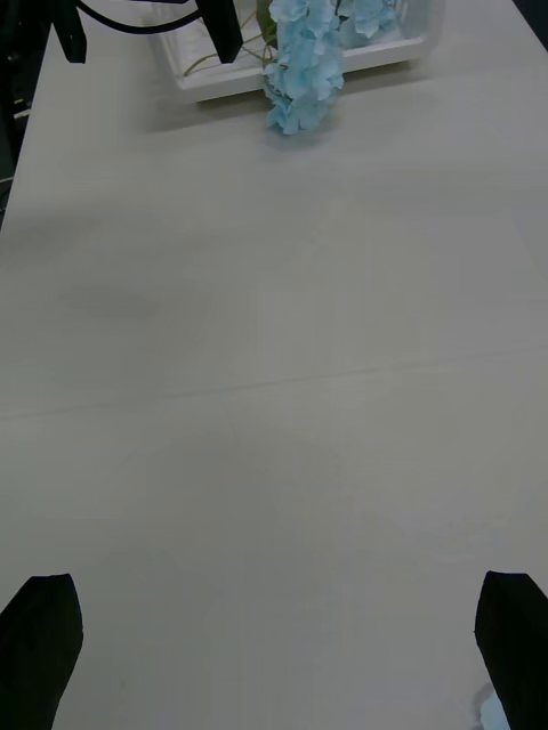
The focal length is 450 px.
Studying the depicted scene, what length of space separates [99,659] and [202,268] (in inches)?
14.18

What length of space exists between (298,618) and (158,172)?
0.515 metres

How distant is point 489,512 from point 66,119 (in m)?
0.719

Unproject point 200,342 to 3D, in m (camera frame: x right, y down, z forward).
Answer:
(-0.066, -0.023, 0.439)

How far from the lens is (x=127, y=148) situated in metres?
0.590

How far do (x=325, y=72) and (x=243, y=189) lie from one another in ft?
0.560

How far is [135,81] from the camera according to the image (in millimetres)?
662

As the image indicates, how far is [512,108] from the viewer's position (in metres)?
0.551

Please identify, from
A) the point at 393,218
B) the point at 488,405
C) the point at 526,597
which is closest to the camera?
the point at 526,597

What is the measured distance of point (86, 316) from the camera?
468 millimetres

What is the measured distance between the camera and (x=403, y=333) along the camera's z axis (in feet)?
1.380

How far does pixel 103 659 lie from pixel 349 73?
72.5cm

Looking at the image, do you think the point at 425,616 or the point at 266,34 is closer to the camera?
the point at 425,616

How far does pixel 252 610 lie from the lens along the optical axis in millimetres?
328

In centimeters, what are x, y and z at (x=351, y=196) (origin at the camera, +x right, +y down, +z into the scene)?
(9.4, -19.3, 50.9)

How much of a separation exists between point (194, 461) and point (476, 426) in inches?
9.44

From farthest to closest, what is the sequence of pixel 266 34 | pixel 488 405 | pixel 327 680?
pixel 266 34, pixel 488 405, pixel 327 680

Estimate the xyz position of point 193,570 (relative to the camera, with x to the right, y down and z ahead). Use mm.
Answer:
(-57, 158, 345)

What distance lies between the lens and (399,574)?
329 millimetres

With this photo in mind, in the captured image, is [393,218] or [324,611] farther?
[393,218]

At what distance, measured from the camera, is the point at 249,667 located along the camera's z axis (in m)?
0.312

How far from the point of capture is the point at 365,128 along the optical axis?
0.561 metres

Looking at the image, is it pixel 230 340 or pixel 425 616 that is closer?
pixel 425 616
